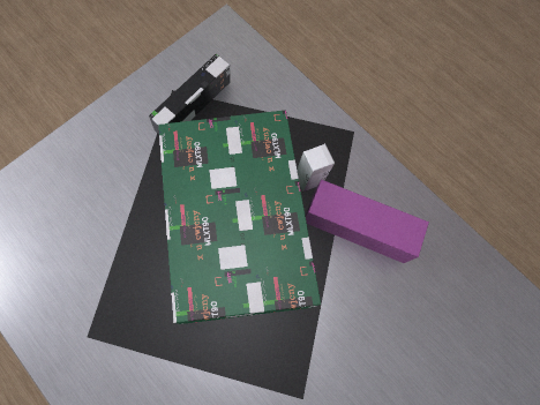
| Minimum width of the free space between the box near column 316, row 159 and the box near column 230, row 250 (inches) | 0.4 |
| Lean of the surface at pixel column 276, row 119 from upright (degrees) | 90 |
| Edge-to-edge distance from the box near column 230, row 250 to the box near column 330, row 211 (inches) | 0.3 |
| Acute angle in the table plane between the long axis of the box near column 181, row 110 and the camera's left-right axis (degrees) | 49 |
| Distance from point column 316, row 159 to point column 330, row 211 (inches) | 2.7 |
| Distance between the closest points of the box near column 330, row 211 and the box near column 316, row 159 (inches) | 0.2 |
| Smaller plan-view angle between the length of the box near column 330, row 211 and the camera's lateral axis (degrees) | 22 |
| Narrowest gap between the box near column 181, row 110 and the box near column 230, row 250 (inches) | 0.2 |
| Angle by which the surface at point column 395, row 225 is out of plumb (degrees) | 90 |
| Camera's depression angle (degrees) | 73 |
